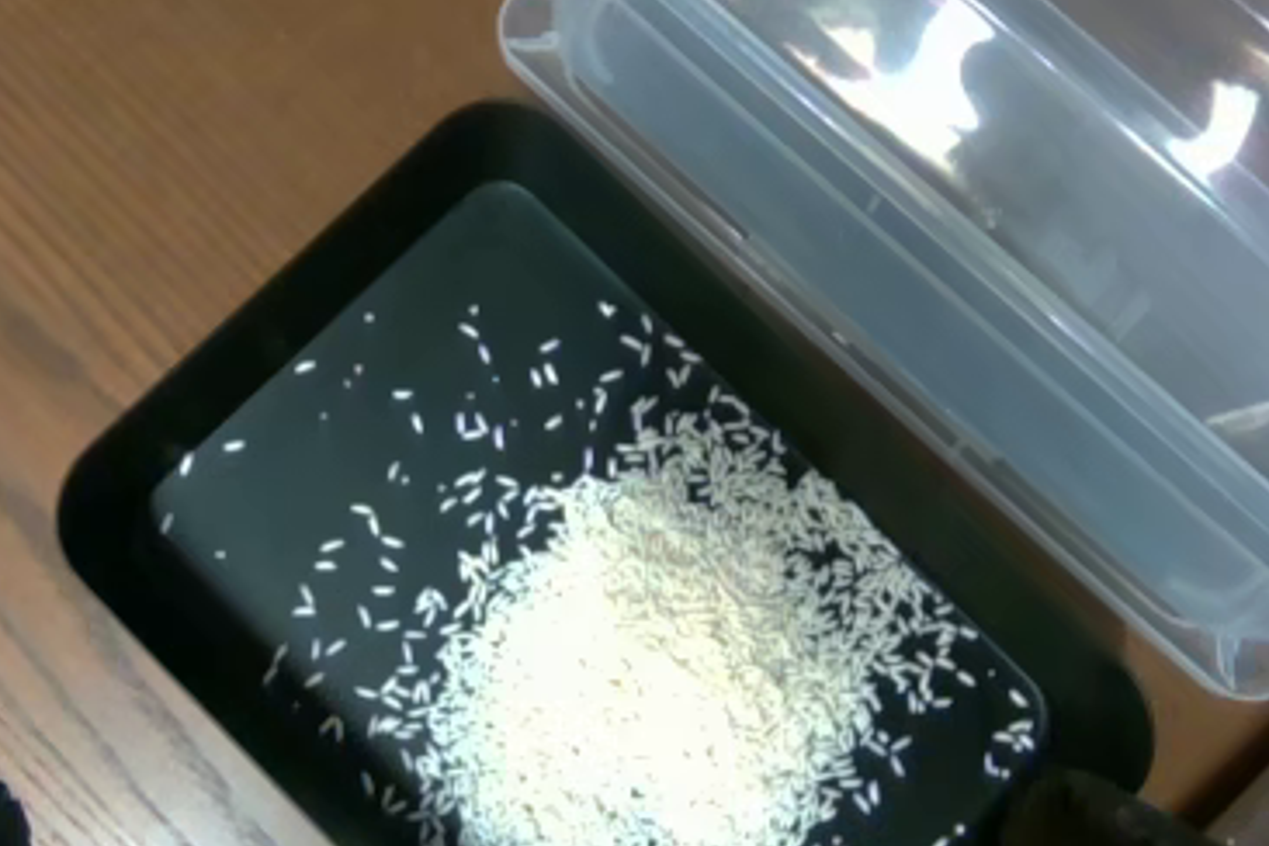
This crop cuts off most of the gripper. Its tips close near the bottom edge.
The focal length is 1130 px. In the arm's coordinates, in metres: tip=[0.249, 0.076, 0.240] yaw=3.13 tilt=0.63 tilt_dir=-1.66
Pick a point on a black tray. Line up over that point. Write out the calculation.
Black tray: pixel (494, 182)
Where the gripper would land: (459, 690)
Offset right in the image ≈ 0.007 m
Offset up in the image ≈ 0.159 m
Image right, in the arm's axes = (cos(yaw), sin(yaw)) = (cos(3.13), sin(3.13)) = (-1.000, 0.012)
Image up, in the arm's axes = (-sin(yaw), cos(yaw)) = (-0.012, -1.000)
Move = offset right * image right + offset up * image up = 0.007 * (-1.000, 0.012) + 0.159 * (-0.012, -1.000) = (-0.009, -0.159) m
Target = tip + move = (0.249, 0.076) + (-0.009, -0.159) = (0.240, -0.083) m
Length of the move = sqrt((-0.009)^2 + (-0.159)^2) = 0.159 m
Lined up before the move (within 0.02 m)? 0.159 >= 0.02, so no
